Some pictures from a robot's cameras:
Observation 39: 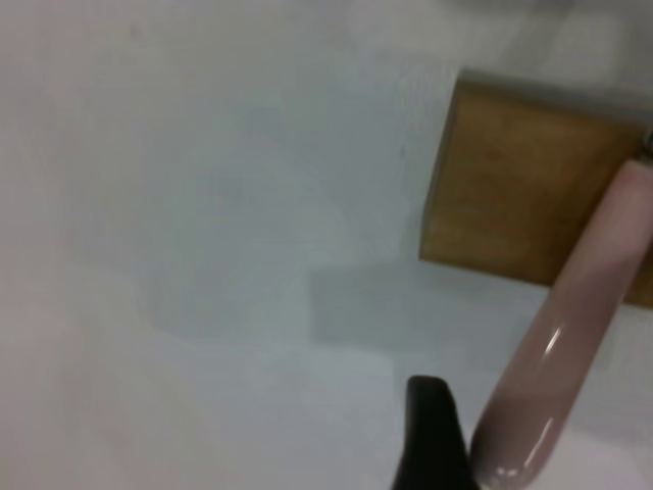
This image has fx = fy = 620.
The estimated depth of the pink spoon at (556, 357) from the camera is 11.2 centimeters.
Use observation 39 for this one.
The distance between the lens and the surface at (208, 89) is 15.2 centimeters.
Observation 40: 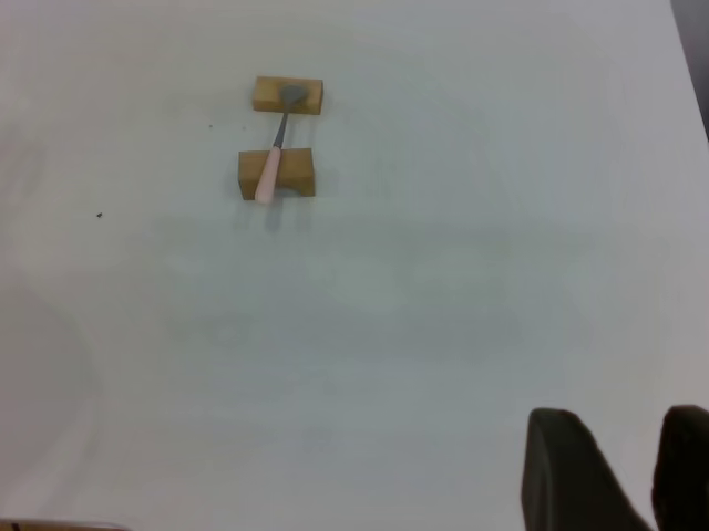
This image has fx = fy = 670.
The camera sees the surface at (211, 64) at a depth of 64.4 centimeters.
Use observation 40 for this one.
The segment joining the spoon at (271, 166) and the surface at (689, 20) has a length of 64.4 centimeters.
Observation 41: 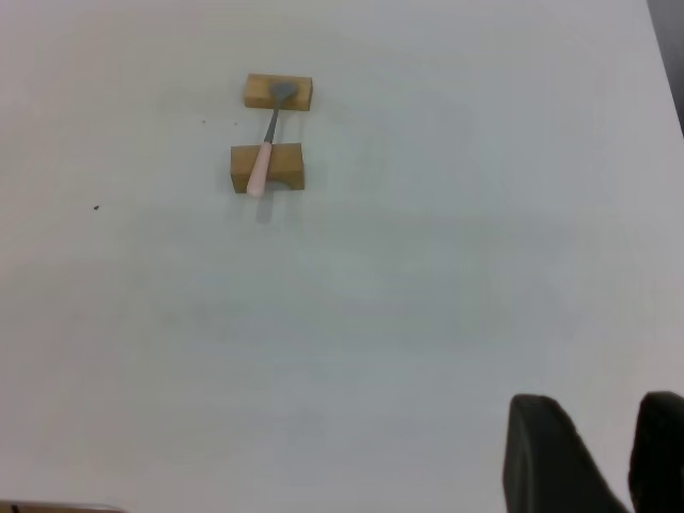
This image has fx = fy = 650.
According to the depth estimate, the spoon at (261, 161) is 54.7 centimeters from the camera.
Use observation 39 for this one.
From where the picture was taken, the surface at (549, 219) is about 12.2 centimeters away.
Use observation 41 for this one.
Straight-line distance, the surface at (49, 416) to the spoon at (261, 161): 25.4 centimeters.
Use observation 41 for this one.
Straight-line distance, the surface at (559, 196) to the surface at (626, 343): 14.2 centimeters.
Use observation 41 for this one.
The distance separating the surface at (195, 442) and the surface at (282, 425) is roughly 6.3 centimeters.
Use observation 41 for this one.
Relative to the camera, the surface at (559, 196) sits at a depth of 57.7 centimeters.
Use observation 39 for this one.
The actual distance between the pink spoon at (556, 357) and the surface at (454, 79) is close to 6.6 centimeters.
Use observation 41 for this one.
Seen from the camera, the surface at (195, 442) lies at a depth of 46.7 centimeters.
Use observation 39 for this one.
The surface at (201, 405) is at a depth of 18.6 centimeters.
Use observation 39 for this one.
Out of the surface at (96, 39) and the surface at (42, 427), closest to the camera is the surface at (96, 39).
